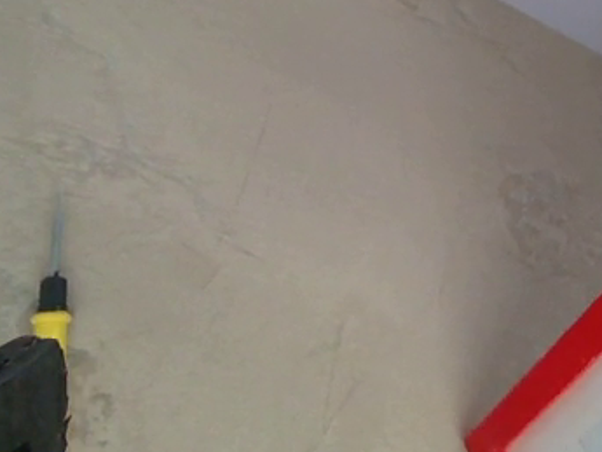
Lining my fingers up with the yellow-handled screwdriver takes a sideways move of 0.163 m to the left.
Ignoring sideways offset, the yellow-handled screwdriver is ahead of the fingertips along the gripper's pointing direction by 0.190 m.
